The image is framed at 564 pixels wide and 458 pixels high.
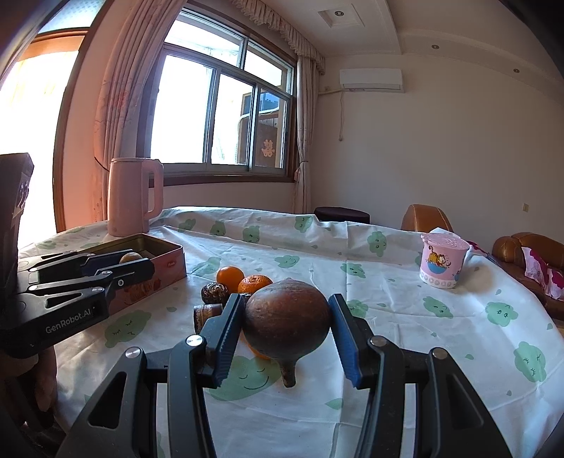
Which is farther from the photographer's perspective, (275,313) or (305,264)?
(305,264)

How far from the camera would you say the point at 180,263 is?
301 millimetres

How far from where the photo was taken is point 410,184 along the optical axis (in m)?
2.044

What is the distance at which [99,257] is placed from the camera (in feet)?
0.440

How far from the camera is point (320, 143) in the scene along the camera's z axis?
249.5 centimetres

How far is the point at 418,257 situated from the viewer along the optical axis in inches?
16.17

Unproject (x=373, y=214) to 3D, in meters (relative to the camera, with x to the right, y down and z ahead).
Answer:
(1.032, -0.329, 2.349)

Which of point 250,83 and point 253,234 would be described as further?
point 250,83

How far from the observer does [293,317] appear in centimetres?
9.4

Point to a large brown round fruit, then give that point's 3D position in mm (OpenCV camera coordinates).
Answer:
[286, 324], at (1, 37, 92)

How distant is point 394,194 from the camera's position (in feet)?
7.138

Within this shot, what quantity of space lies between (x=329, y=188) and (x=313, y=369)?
2573 millimetres

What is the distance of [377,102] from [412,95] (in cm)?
45.8

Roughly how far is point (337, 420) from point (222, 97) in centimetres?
201.6

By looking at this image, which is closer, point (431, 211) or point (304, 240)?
point (304, 240)

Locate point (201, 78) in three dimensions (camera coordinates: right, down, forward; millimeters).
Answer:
(-654, -1296, 1247)

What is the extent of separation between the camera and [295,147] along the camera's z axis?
92.24 inches

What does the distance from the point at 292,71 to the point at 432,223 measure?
7.689ft
